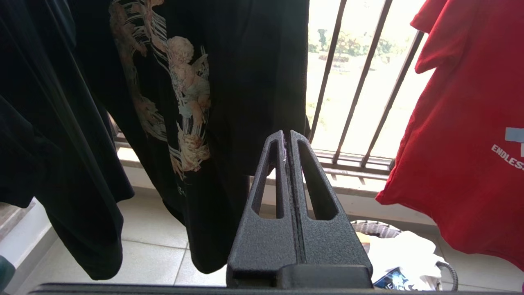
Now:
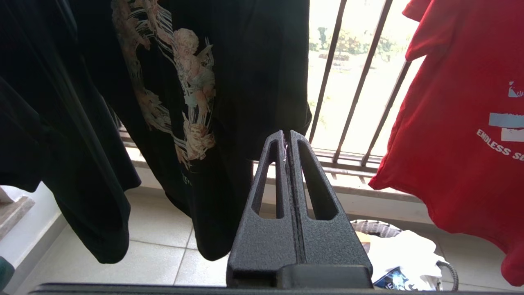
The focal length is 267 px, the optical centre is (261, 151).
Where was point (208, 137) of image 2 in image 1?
[203, 148]
